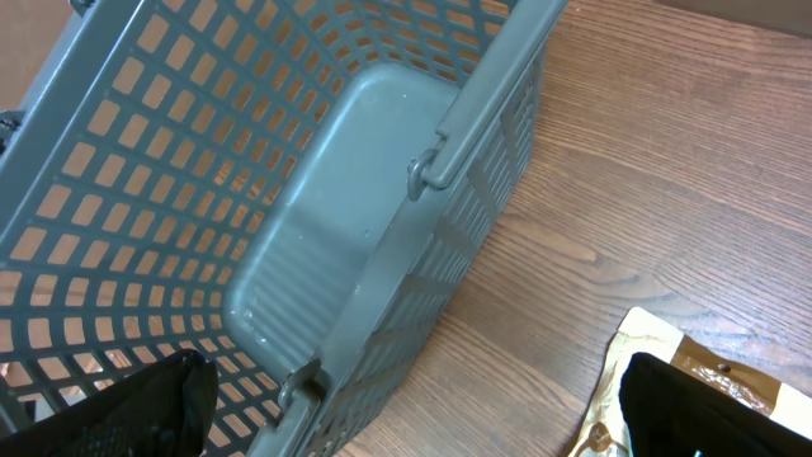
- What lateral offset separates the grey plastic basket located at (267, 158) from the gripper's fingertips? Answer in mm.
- 148 mm to the left.
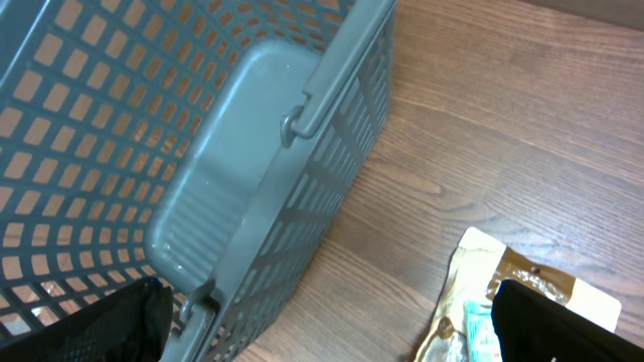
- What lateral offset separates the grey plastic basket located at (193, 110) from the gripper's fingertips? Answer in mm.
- 174 mm to the left.
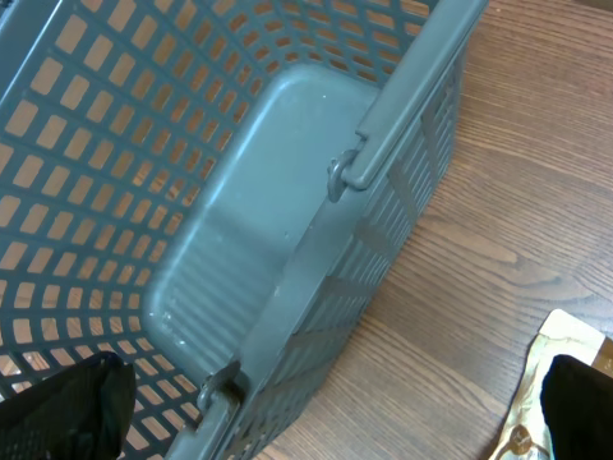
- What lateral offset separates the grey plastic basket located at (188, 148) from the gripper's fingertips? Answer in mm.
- 146 mm to the left.
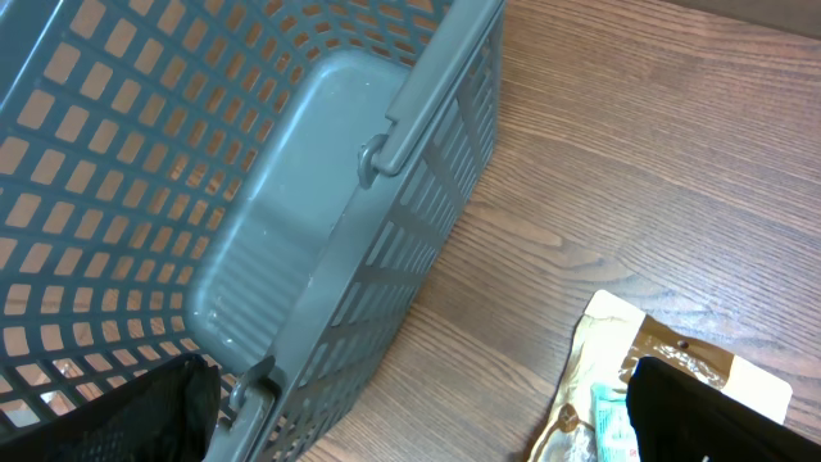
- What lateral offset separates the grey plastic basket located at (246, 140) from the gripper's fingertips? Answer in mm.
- 174 mm to the left.
